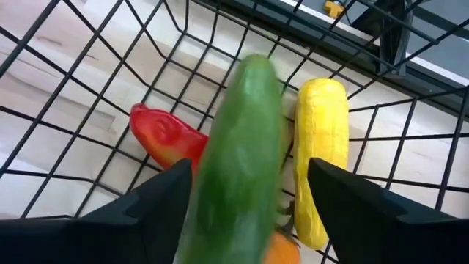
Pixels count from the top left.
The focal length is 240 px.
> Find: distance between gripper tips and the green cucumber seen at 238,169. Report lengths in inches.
approximately 0.5 inches
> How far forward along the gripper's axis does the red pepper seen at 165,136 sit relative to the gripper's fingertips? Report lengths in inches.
approximately 2.2 inches
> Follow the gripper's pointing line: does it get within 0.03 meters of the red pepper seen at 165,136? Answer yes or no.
no
